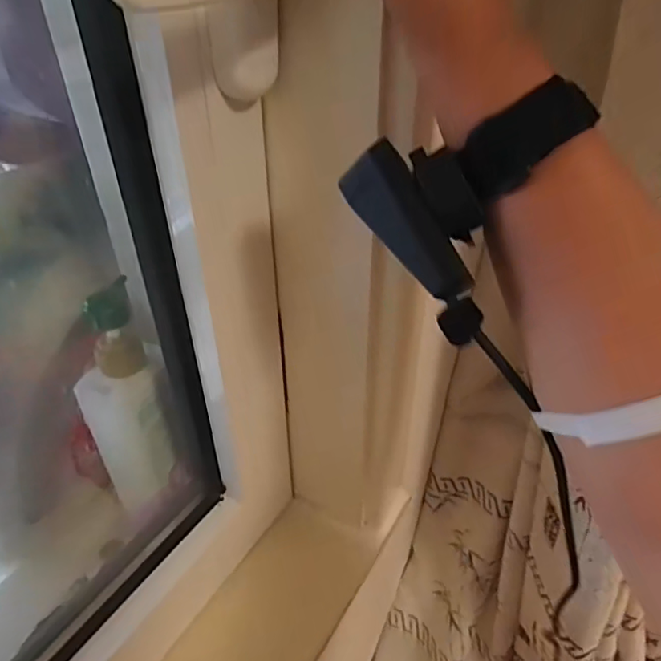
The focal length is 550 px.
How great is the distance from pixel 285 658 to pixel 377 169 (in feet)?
1.295

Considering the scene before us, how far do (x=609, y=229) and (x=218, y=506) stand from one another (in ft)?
1.259

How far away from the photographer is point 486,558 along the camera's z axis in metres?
0.711

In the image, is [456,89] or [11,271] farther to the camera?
[11,271]

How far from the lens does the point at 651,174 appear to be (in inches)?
13.22

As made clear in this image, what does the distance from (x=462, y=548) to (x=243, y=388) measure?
50.0cm

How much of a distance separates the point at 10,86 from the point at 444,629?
0.854 metres

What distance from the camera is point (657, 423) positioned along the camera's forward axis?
0.191 meters

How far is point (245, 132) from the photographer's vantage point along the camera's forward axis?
1.048 feet

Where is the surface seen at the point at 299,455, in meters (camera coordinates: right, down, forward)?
(-0.029, 0.117, 0.514)

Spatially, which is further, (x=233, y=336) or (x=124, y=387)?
(x=124, y=387)

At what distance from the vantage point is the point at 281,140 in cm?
33.8

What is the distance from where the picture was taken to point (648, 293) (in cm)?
19.7

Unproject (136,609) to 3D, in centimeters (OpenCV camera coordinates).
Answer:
(-14.5, 21.0, 41.4)

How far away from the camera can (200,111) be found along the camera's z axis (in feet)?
0.940

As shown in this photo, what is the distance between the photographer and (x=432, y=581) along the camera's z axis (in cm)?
78.9

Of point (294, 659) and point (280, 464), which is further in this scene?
point (280, 464)

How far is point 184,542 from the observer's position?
0.449 m

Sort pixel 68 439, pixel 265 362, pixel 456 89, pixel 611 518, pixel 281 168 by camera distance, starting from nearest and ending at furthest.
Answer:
pixel 611 518, pixel 456 89, pixel 281 168, pixel 265 362, pixel 68 439

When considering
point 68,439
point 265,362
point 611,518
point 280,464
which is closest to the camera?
point 611,518

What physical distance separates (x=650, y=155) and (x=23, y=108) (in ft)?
1.853

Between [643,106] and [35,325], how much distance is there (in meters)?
0.520

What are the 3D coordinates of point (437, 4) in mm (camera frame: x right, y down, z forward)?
(42, -126, 218)
